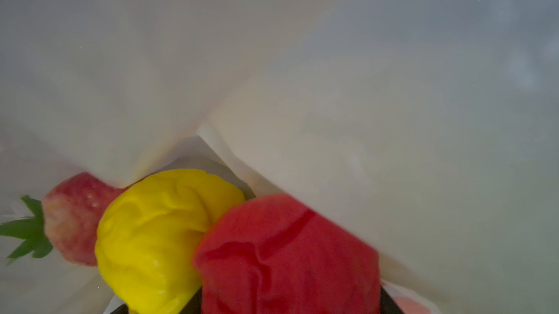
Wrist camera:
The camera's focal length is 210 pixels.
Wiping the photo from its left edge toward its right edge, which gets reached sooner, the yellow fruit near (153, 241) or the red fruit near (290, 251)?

The yellow fruit

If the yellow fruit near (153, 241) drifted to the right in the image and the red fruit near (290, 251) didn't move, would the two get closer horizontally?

Yes

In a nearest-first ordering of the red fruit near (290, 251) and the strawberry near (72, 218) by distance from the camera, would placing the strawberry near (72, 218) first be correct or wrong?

Wrong

